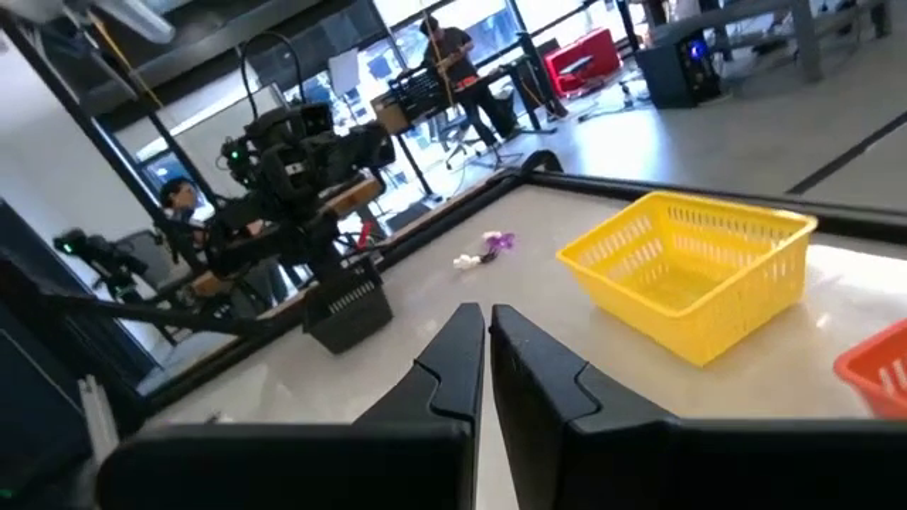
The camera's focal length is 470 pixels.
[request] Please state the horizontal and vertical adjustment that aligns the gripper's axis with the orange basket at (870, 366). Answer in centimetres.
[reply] Right 16.8 centimetres, down 5.7 centimetres
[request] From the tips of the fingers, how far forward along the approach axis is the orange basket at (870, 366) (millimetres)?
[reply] 70 millimetres
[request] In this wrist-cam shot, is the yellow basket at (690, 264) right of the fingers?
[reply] Yes
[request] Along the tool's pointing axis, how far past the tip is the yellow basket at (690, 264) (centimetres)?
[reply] 26.3 centimetres
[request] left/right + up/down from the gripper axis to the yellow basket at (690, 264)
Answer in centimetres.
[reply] Right 19.1 centimetres, down 8.7 centimetres
